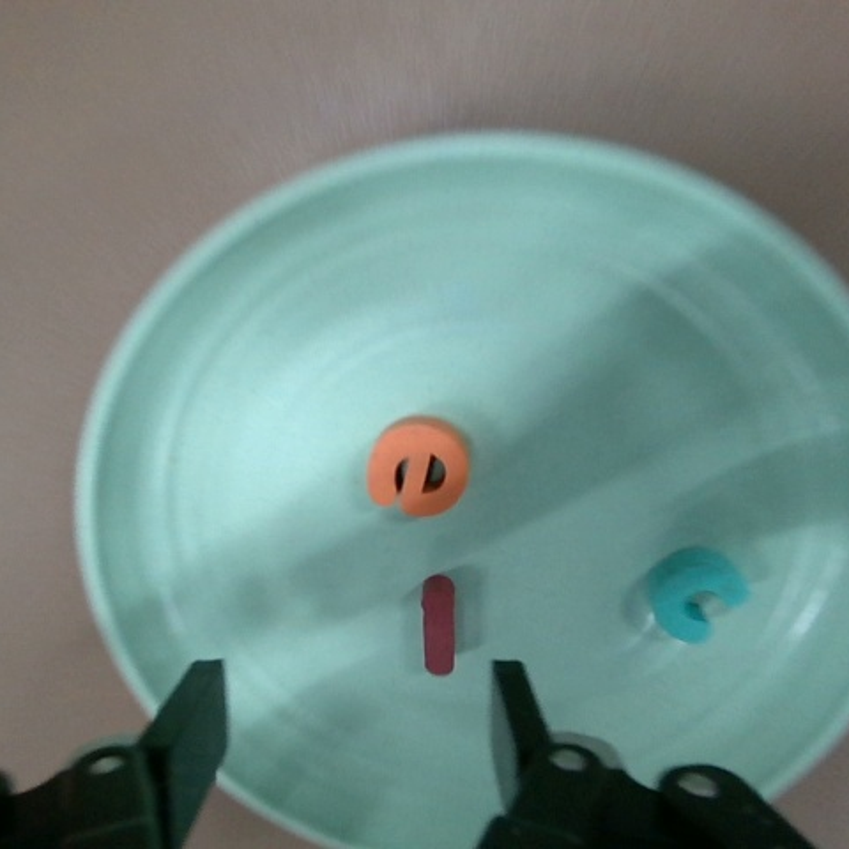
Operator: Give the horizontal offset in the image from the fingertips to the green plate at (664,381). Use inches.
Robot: 2.9 inches right or so.
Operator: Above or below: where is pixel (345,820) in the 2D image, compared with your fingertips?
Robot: Pixel (345,820) appears below the fingertips in the 2D image.
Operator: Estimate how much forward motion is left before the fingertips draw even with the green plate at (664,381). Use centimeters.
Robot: Approximately 0.5 centimeters.
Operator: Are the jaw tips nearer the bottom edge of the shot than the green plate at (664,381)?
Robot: Yes.
